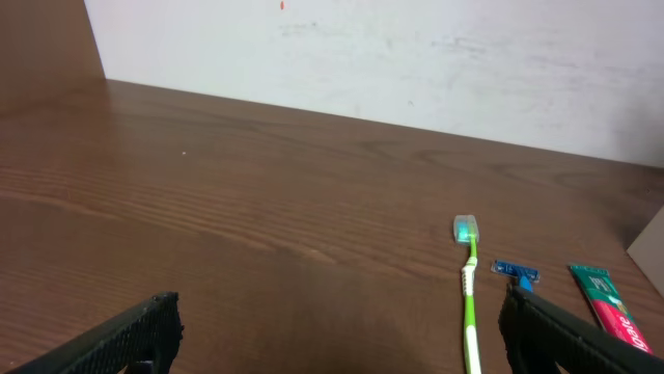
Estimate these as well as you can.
**If you were moving the toothpaste tube instead, would you move it right or left, as the camera sees it, to put it dead centre?
(A) left
(B) right**
(A) left

**If you cut the photo in half but wanted to keep the toothpaste tube, which half would you throw away, right or left?
(A) right
(B) left**
(B) left

